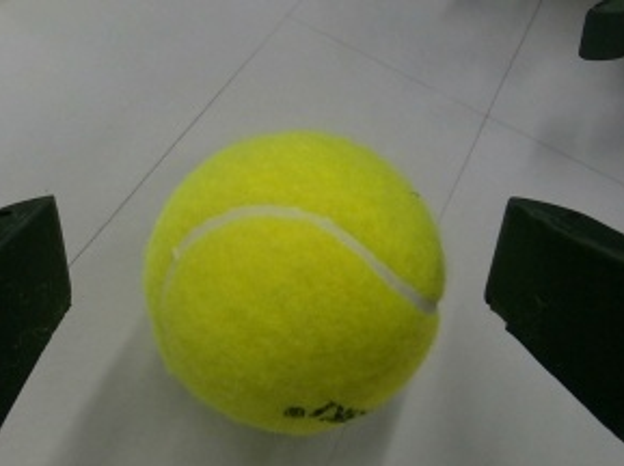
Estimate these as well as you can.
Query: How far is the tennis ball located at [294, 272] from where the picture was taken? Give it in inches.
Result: 3.1 inches
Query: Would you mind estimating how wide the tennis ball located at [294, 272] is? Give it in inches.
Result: 2.3 inches
